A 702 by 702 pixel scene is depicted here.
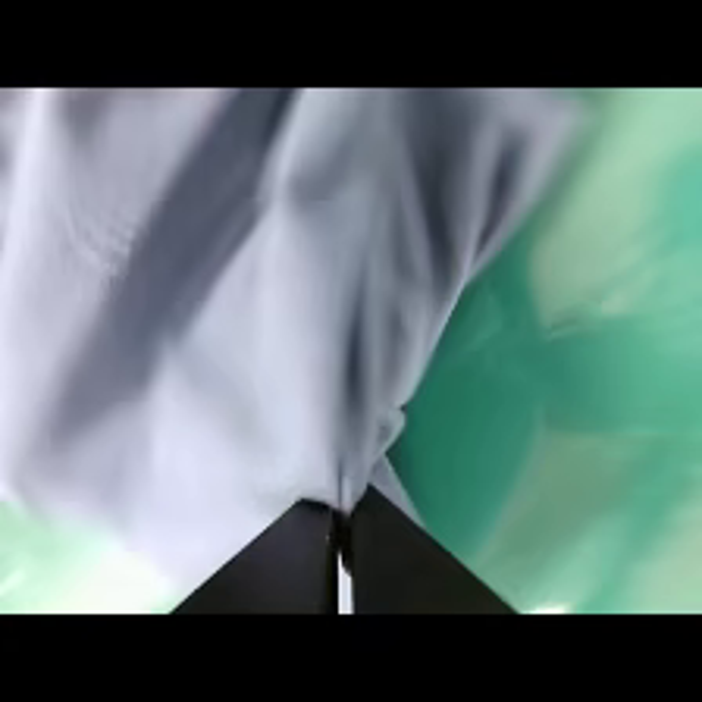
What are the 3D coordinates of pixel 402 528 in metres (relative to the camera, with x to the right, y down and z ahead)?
(0.019, 0.026, 0.137)

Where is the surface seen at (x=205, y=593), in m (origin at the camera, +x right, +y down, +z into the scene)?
(-0.015, 0.031, 0.108)

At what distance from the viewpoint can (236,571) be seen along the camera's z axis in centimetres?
11.7

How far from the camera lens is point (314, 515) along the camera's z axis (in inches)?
5.67

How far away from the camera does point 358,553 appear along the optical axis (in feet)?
0.42

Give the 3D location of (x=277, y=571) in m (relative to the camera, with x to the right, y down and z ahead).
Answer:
(-0.004, 0.029, 0.116)

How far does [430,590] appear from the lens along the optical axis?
112 millimetres

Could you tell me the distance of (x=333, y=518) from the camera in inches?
5.56

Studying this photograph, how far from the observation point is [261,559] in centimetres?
12.2

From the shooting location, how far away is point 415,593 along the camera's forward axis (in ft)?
0.36

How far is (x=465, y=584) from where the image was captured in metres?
0.11

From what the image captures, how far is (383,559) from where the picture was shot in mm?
123

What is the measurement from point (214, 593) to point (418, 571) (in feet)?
0.11
